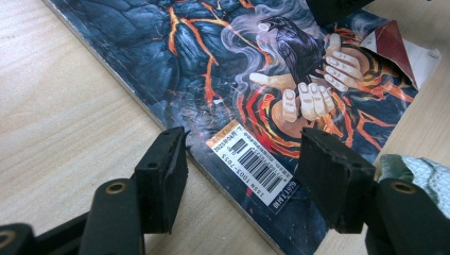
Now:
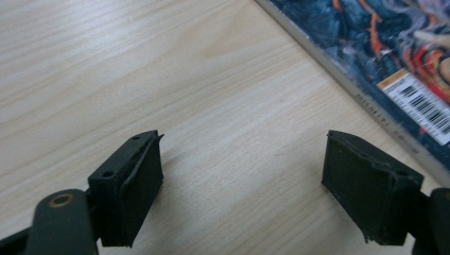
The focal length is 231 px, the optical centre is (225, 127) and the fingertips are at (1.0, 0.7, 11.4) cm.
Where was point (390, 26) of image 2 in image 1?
[226, 69]
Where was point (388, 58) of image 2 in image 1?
[220, 109]
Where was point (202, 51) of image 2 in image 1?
out of view
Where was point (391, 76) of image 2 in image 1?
[222, 130]
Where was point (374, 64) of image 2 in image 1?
[204, 117]
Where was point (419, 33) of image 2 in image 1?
[254, 75]
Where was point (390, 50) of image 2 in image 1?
[222, 99]
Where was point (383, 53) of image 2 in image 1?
[215, 103]
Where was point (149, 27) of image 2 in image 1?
out of view
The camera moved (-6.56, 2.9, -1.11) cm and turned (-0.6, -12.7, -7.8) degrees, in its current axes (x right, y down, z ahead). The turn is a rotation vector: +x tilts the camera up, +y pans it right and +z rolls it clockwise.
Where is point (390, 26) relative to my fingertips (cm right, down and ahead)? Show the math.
In image 1: (226, 69)
Lens distortion: small
Without the rotation = (226, 69) rotated by (0.6, 12.7, 7.8) degrees = (286, 69)
Parallax in x = 286 - 390 = -104 px
Pixels from centre = 286 - 225 = 61 px
Depth = (focal length * move right - pixels from centre * move ahead) / parallax = (231 * (-6.56) - 61 * (-1.11)) / (-104) = (-1515.36 - (-67.71)) / (-104) = -1447.65 / (-104) = 13.9 cm
Right of the camera = (x - centre x) * depth / focal length = (390 - 225) * 13.9 / 231 = 9.9 cm
Down from the camera = (y - centre y) * depth / focal length = (26 - 127) * 13.9 / 231 = -6.1 cm
From the fingertips = (right, down, depth) - fingertips = (9.9, -6.1, 13.9) - (1.0, 0.7, 11.4) = (8.9, -6.8, 2.5) cm
Would closing now pinch that exact spot? no
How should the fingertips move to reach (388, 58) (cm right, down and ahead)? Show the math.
In image 1: (220, 109)
Lens distortion: small
Without the rotation = (220, 109) rotated by (0.6, 12.7, 7.8) degrees = (274, 109)
Parallax in x = 274 - 388 = -114 px
Pixels from centre = 274 - 225 = 49 px
Depth = (focal length * move right - pixels from centre * move ahead) / parallax = (231 * (-6.56) - 49 * (-1.11)) / (-114) = (-1515.36 - (-54.39)) / (-114) = -1460.97 / (-114) = 12.8 cm
Right of the camera ~ 9.2 cm
Down from the camera ~ -3.9 cm
From the fingertips = (right, down, depth) - fingertips = (9.2, -3.9, 12.8) - (1.0, 0.7, 11.4) = (8.2, -4.6, 1.4) cm
Would closing now pinch that exact spot? no
